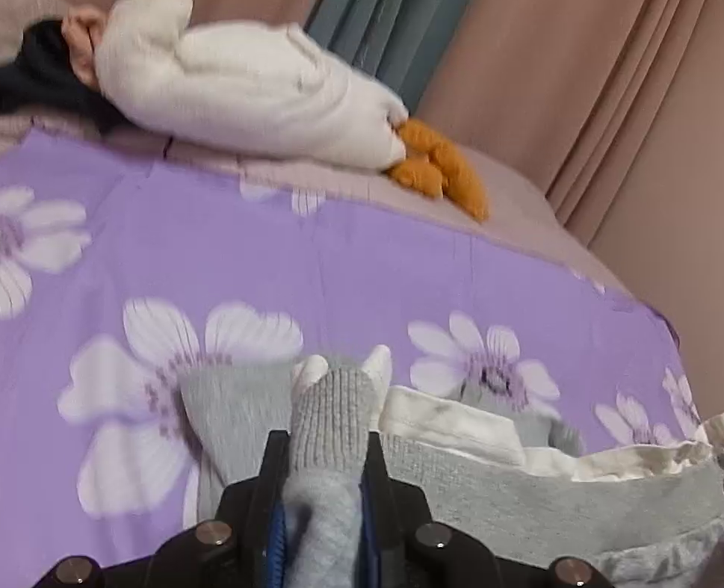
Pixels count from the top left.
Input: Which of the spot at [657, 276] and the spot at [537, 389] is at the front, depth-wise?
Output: The spot at [537, 389]
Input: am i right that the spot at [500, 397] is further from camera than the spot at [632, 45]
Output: Nope
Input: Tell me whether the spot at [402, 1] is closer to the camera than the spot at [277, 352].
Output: Nope
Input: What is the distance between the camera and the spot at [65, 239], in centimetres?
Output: Around 39.6 centimetres
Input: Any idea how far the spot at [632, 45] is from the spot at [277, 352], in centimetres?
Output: Around 169.8 centimetres
